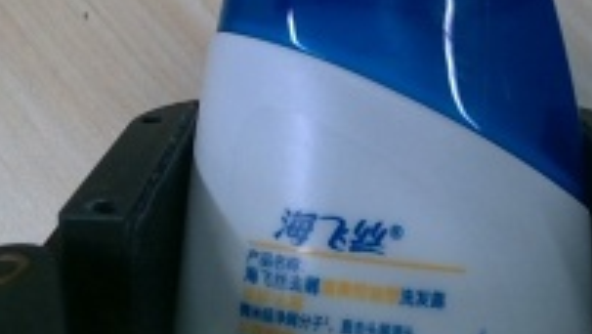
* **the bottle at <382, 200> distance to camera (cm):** 7.2
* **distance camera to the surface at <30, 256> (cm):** 6.9
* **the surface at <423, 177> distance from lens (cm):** 7.2
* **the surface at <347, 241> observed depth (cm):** 7.2
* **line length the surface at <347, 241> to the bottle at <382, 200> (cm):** 0.6
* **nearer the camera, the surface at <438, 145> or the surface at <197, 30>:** surface at <438, 145>
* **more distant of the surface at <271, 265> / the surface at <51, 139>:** surface at <51, 139>
